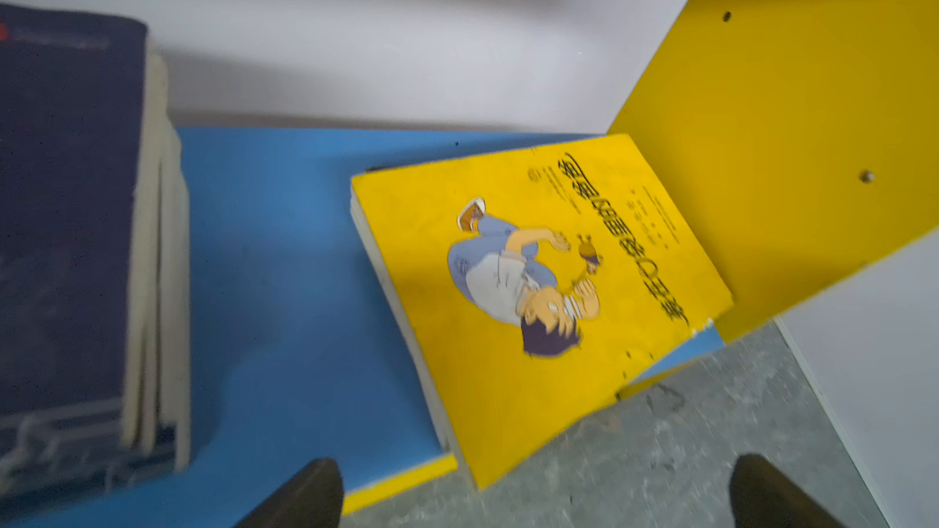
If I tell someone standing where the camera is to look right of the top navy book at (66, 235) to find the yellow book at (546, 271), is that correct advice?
Yes.
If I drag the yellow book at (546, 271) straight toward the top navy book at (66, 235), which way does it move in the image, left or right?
Left.
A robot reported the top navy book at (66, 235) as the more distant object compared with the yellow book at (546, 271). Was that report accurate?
No.
